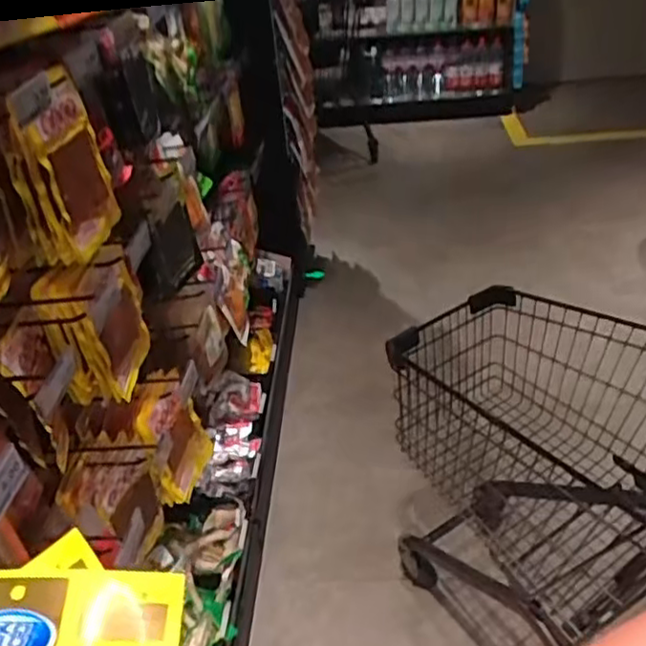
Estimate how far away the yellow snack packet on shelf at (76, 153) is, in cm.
99.4
